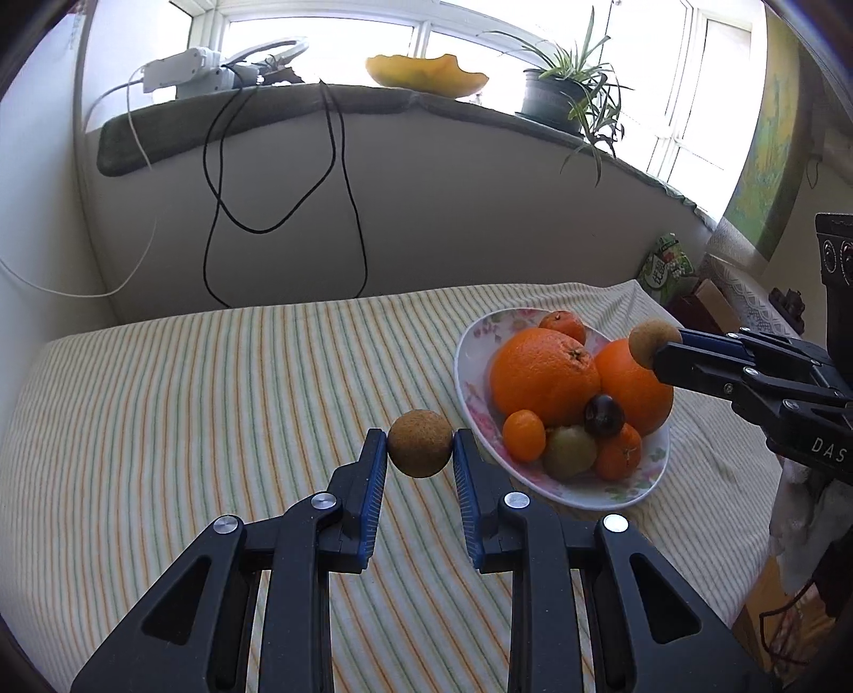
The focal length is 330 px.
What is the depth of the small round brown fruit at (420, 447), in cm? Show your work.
Physical size ≈ 2.5 cm
Edges: (420, 409), (420, 478)
Size in pixels = 478 − 409 = 69 px
Distance from the camera = focal length × physical size / size in pixels = 330 × 2.5 / 69 = 12.0 cm
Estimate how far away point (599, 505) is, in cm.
14.3
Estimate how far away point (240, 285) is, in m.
0.414
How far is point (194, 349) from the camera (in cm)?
21.0
